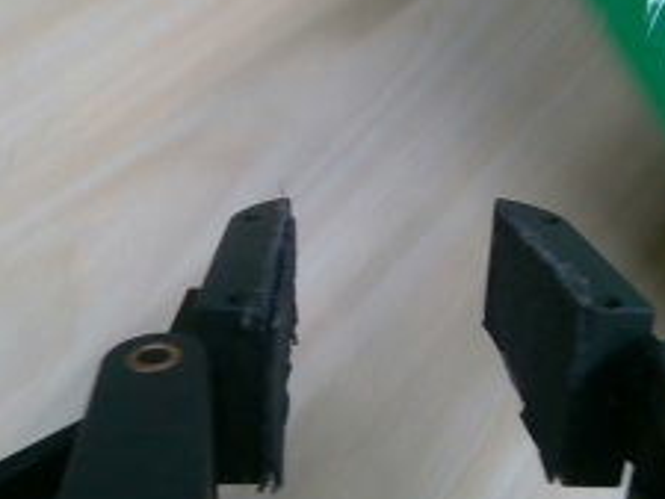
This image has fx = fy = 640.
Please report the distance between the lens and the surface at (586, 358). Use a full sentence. The distance between the lens and the surface at (586, 358) is 7.6 centimetres.
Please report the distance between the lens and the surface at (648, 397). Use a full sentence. The distance between the lens and the surface at (648, 397) is 7.3 centimetres.
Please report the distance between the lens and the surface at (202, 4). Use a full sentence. The distance between the lens and the surface at (202, 4) is 20.8 centimetres.
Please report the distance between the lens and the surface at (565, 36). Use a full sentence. The distance between the lens and the surface at (565, 36) is 20.9 centimetres.
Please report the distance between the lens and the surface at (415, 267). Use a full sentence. The distance between the lens and the surface at (415, 267) is 17.1 centimetres.
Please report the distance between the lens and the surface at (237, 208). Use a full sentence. The distance between the lens and the surface at (237, 208) is 17.6 centimetres.
